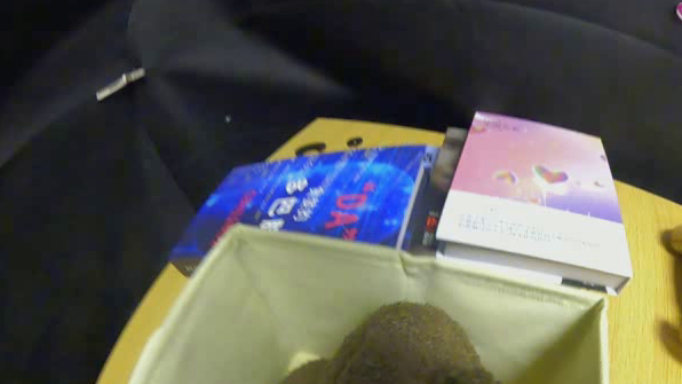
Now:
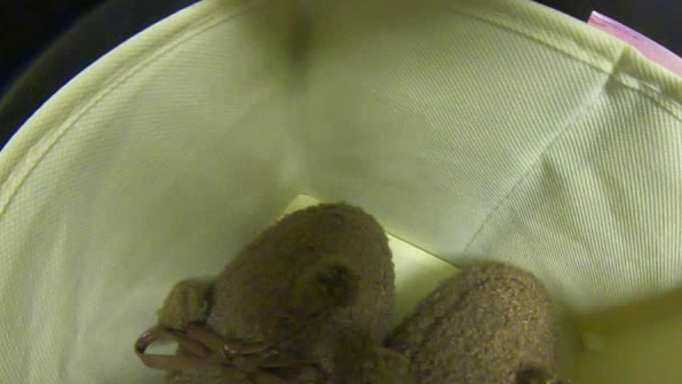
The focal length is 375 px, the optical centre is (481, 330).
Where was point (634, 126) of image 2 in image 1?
[435, 288]
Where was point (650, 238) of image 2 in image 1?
[490, 343]
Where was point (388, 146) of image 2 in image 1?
[332, 319]
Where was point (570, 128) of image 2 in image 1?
[407, 297]
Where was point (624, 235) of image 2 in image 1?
[478, 343]
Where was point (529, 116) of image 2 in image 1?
[385, 296]
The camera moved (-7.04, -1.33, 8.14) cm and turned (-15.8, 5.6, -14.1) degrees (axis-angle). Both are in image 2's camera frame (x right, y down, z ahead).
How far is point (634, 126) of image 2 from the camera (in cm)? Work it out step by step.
In image 1: (435, 288)
Lens distortion: too large to triangulate
Depth by eye ≈ 8.3 cm
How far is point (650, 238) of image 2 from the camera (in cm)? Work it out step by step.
In image 1: (490, 343)
Lens distortion: too large to triangulate
Depth by eye ≈ 12.3 cm
